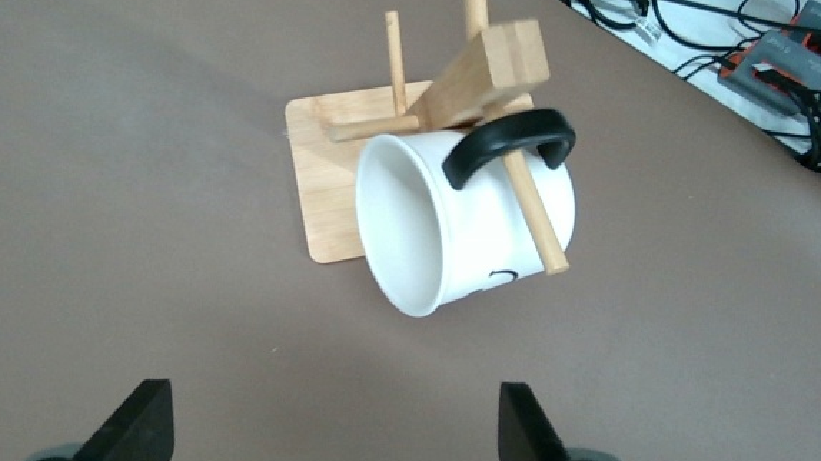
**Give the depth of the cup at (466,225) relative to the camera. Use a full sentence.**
Relative to the camera, the cup at (466,225) sits at a depth of 253 mm.

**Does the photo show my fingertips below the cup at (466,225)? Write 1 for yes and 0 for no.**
1.

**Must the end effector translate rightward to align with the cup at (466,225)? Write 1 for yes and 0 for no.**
1

